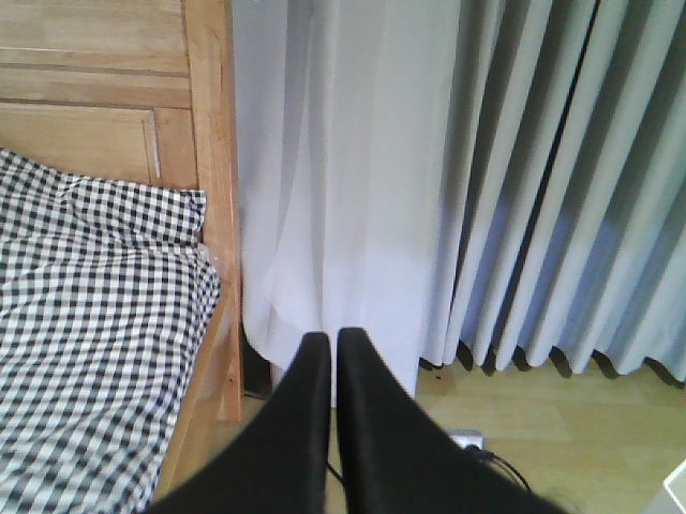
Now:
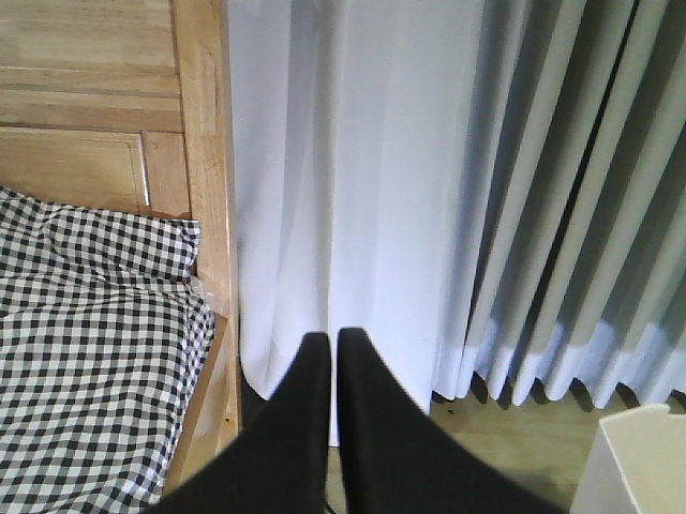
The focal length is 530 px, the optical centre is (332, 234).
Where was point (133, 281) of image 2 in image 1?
[146, 243]
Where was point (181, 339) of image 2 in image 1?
[192, 292]
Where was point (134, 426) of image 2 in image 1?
[152, 359]
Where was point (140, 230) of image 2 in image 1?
[152, 199]
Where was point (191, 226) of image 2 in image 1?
[198, 196]
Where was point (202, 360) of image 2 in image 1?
[209, 315]
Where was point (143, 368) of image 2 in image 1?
[159, 314]
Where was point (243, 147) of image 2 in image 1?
[245, 125]
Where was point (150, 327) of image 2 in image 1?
[164, 280]
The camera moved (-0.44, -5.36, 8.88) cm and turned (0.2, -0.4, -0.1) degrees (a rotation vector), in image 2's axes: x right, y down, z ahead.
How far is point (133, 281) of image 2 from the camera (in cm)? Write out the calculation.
Same point in image 1: (146, 243)
Lens distortion: small
Corrected for the turn = (146, 243) rotated by (-0.2, 0.4, 0.1) degrees = (150, 245)
Parallax in y = 245 - 281 = -36 px
Pixels from centre = 245 - 234 = 11 px
Depth = (focal length * move down - pixels from centre * move ahead) / parallax = (530 * (-5.36) - 11 * 8.88) / (-36) = (-2840.8 - 97.68) / (-36) = -2938.48 / (-36) = 81.6 cm
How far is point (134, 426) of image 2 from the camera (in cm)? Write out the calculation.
Same point in image 1: (152, 359)
Lens distortion: small
Corrected for the turn = (152, 359) rotated by (-0.2, 0.4, 0.1) degrees = (156, 360)
Parallax in y = 360 - 426 = -66 px
Pixels from centre = 360 - 234 = 126 px
Depth = (focal length * move down - pixels from centre * move ahead) / parallax = (530 * (-5.36) - 126 * 8.88) / (-66) = (-2840.8 - 1118.88) / (-66) = -3959.68 / (-66) = 60.0 cm
